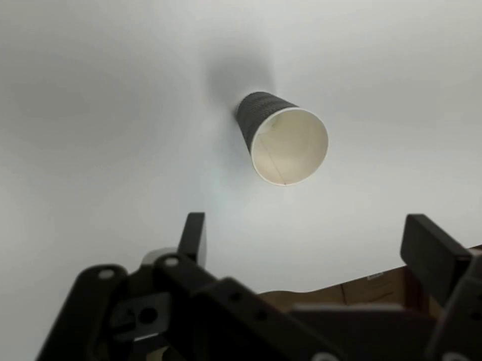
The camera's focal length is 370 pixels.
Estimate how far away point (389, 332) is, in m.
0.088
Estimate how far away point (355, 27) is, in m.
0.480
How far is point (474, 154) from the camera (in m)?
0.628
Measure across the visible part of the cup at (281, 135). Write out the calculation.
True size ≈ 8.3 cm
Opposite edges: (247, 147), (321, 121)
Apparent size = √((321 − 247)² + (147 − 121)²) = 78 px
